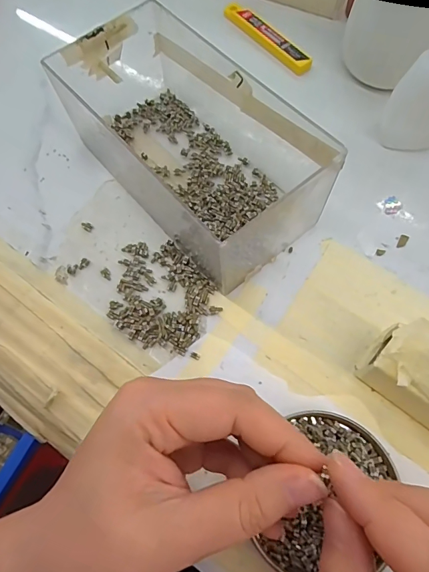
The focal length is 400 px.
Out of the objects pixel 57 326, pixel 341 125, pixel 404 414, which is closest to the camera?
pixel 404 414

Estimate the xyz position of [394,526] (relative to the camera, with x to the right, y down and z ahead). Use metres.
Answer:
(0.056, 0.075, 0.125)

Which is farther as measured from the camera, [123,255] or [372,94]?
[372,94]

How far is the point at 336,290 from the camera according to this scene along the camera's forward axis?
25.5 centimetres

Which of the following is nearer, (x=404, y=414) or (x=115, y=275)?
(x=404, y=414)

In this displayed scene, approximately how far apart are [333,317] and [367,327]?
2.1cm

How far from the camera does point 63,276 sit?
0.883 feet

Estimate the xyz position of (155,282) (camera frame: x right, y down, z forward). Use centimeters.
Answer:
(-3.9, -0.2, 26.3)

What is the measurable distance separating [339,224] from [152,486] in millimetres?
205

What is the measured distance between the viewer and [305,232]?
272mm

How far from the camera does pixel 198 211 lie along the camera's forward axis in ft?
0.889

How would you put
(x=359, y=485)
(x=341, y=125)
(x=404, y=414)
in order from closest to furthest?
(x=359, y=485), (x=404, y=414), (x=341, y=125)

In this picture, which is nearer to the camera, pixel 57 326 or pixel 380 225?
pixel 57 326

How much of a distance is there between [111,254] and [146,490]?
0.167 m

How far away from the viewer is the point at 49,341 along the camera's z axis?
0.794ft

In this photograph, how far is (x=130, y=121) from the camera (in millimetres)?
315

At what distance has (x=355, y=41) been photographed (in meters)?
0.311

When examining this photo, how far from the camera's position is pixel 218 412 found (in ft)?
0.491

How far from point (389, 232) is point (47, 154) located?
262 millimetres

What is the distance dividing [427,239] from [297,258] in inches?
3.48

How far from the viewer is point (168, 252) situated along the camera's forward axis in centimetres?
26.9

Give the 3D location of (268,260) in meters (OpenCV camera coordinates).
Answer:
(0.035, -0.016, 0.262)

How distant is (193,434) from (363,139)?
0.256 meters
